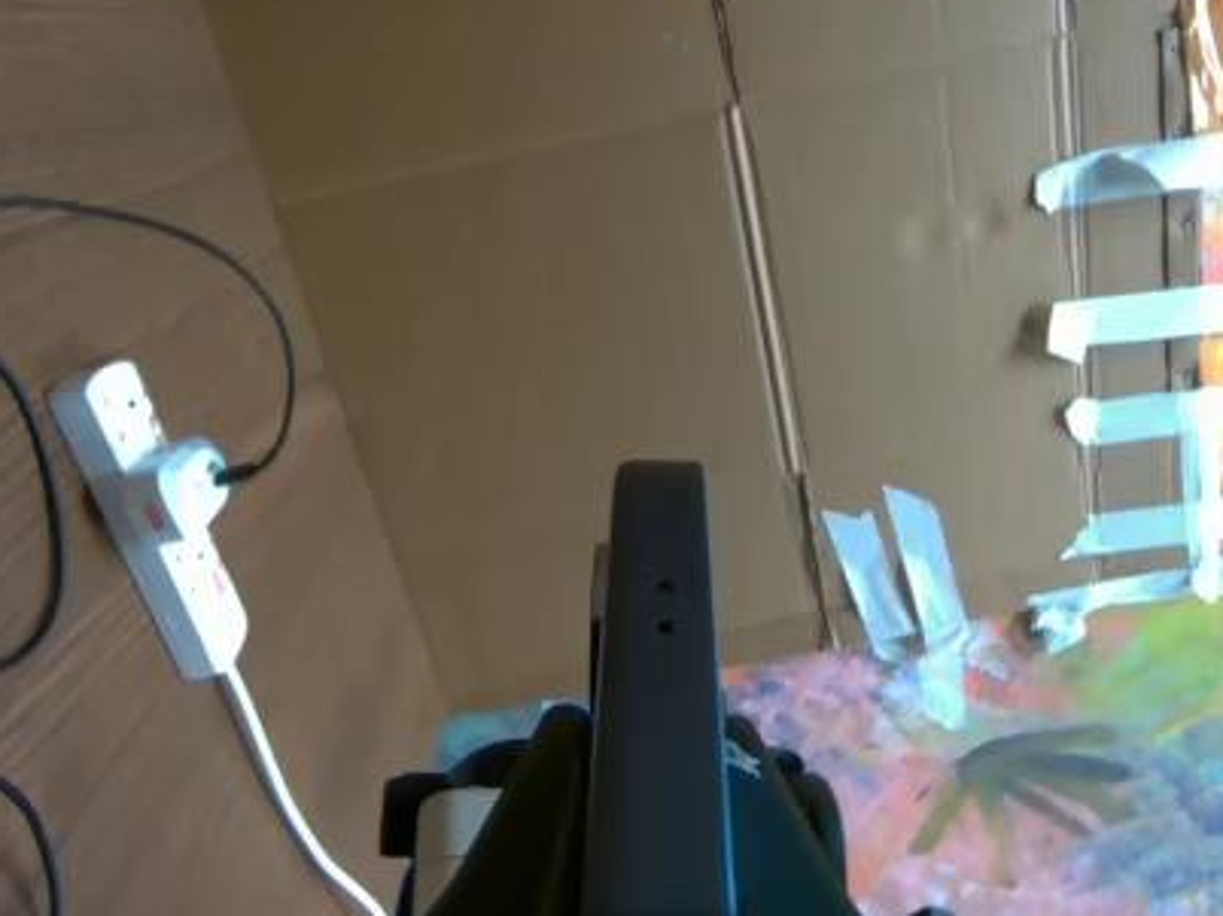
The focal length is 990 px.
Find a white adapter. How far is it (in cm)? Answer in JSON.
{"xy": [153, 479], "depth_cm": 56.6}
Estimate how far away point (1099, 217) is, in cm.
93.1
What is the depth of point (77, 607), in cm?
54.4
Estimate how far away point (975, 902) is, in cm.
125.5
